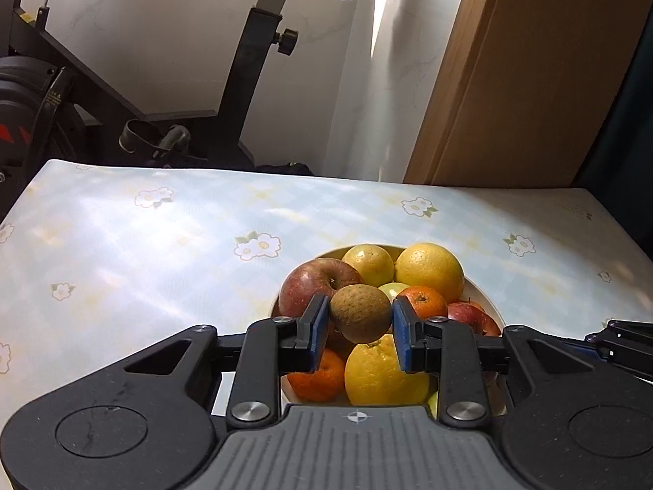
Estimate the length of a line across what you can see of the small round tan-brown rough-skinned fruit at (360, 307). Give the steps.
Real span ≈ 2.5 cm
Endpoints: (360, 284), (360, 343)
Apparent span = 343 - 284 = 59 px
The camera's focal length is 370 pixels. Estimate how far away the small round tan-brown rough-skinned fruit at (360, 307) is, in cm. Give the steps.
Distance = focal length * real span / apparent span = 370 * 2.5 / 59 = 15.7 cm
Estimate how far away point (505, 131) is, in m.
0.484
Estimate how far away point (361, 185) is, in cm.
45.4
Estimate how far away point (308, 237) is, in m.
0.360
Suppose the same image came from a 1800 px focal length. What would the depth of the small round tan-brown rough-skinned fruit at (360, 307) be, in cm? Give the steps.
Distance = focal length * real span / apparent span = 1800 * 2.5 / 59 = 76.3 cm
